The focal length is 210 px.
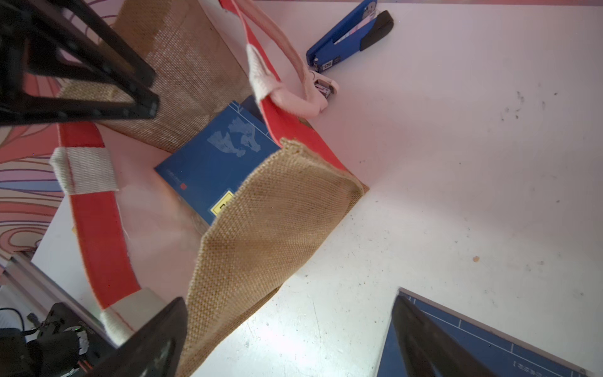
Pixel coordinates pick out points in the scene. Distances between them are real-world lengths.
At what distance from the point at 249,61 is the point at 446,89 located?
0.349 m

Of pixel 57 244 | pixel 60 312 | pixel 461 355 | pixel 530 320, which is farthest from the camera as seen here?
pixel 57 244

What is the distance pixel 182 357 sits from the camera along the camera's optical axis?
0.141m

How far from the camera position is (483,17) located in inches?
13.71

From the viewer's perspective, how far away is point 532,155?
281 mm

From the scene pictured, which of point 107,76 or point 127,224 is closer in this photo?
point 107,76

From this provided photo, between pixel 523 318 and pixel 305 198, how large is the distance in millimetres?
298

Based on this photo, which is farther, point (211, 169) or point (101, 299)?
point (211, 169)

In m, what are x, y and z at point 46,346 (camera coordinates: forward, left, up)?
(0.344, 0.401, -0.242)

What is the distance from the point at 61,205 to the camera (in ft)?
1.621

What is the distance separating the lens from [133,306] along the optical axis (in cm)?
17.0

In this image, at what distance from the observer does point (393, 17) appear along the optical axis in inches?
15.43

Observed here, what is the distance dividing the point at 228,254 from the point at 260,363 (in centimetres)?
24.8

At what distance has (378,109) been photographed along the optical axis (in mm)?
353

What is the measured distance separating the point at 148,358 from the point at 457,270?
33.3 cm

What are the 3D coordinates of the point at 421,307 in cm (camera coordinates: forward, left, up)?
(27.0, -16.7, -14.3)

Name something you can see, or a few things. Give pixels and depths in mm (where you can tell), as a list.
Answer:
- yellow label (222, 203)
- blue stapler (348, 36): 375 mm

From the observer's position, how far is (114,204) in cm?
20.0
